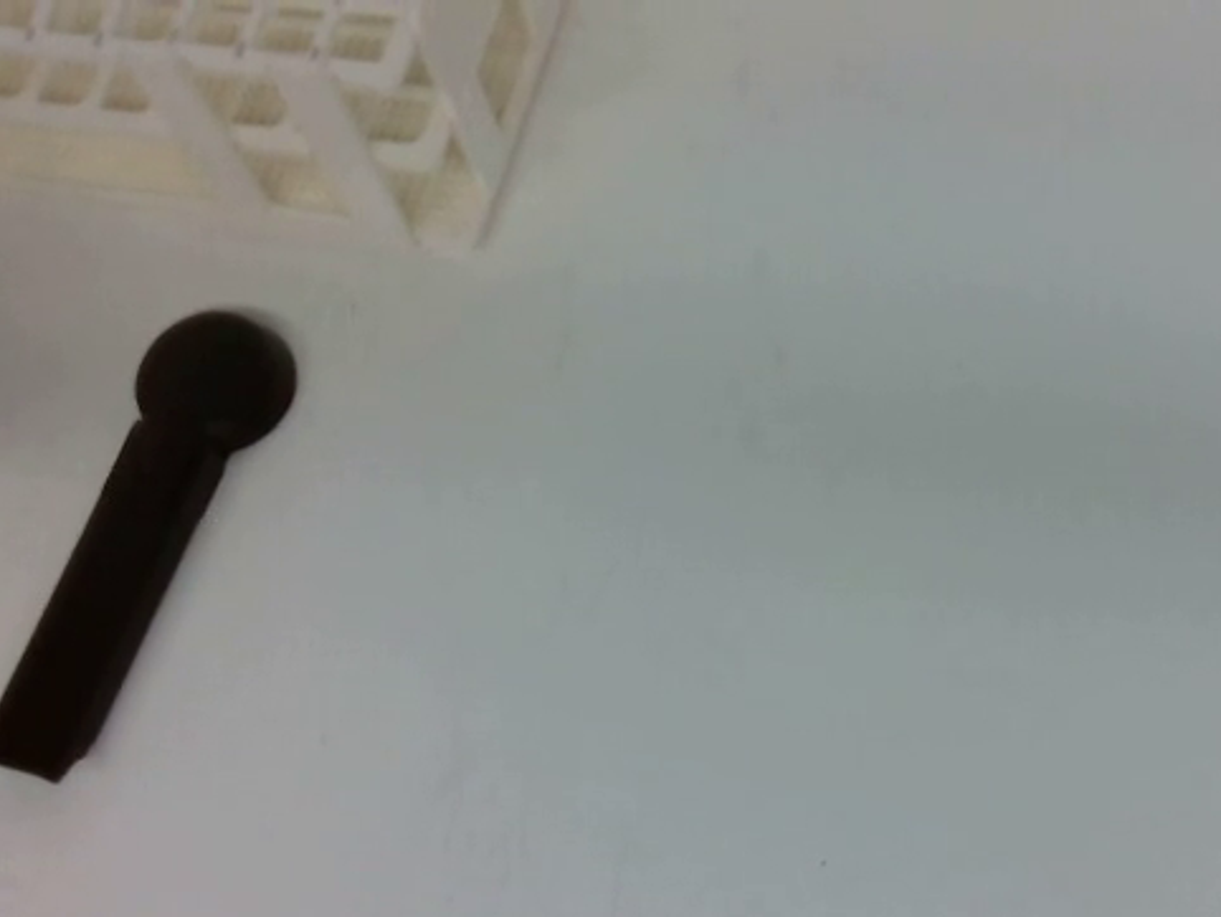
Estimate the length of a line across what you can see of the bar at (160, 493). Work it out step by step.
Real size ≈ 14.2 cm
Endpoints: (22, 770), (249, 317)
Size in the image = √((249 - 22)² + (770 - 317)²) = 507 px
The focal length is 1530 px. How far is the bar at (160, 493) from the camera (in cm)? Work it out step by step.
Depth = focal length × real size / size in the image = 1530 × 14.2 / 507 = 42.9 cm
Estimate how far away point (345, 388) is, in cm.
44.8
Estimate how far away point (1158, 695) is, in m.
0.41
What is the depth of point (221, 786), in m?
0.41
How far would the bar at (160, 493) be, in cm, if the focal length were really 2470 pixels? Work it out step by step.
Depth = focal length × real size / size in the image = 2470 × 14.2 / 507 = 69.2 cm
